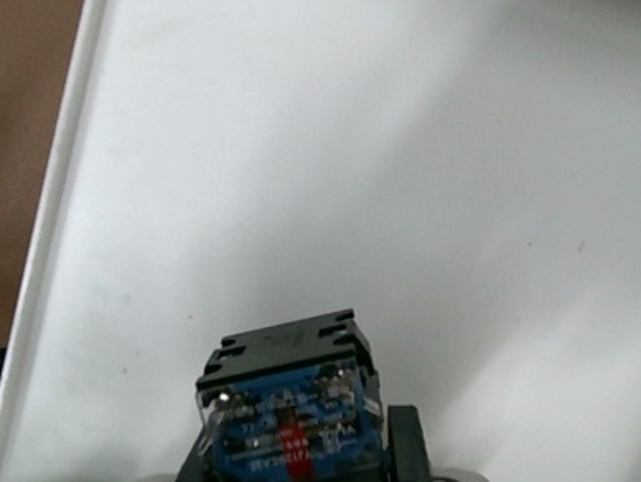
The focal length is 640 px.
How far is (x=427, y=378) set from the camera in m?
0.223

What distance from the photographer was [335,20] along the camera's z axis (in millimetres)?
203

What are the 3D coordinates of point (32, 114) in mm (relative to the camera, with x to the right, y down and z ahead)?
(-103, -45, 231)

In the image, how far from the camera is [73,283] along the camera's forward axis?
22.0 centimetres

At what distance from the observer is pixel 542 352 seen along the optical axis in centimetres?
21.6

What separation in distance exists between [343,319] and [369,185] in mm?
70

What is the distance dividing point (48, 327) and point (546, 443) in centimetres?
17.5

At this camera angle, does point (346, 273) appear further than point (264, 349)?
Yes

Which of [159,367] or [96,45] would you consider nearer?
[96,45]

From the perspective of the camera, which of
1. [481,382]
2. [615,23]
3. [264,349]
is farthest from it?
[481,382]

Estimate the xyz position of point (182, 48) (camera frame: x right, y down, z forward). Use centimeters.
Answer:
(-4.4, -6.2, 20.5)

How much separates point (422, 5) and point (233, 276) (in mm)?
110

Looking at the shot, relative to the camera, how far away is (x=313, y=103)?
0.684ft

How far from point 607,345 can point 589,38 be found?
10.2 centimetres

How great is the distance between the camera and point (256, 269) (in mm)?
220

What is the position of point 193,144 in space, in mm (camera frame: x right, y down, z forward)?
(-42, -32, 211)

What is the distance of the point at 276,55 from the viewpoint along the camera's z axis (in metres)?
0.205

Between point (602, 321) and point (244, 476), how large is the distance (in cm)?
13.8

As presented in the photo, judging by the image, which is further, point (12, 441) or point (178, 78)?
point (12, 441)

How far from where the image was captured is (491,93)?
0.205 meters

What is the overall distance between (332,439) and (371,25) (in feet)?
0.437

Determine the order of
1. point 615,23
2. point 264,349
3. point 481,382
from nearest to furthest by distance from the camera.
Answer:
point 264,349, point 615,23, point 481,382

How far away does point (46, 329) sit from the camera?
8.78 inches
